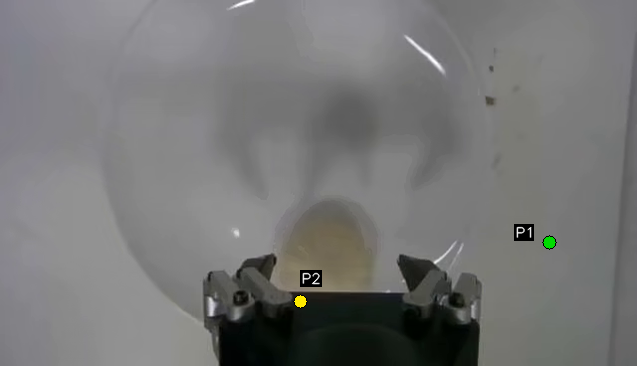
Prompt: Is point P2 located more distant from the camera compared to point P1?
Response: No.

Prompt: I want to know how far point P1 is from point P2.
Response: ~28.0 cm.

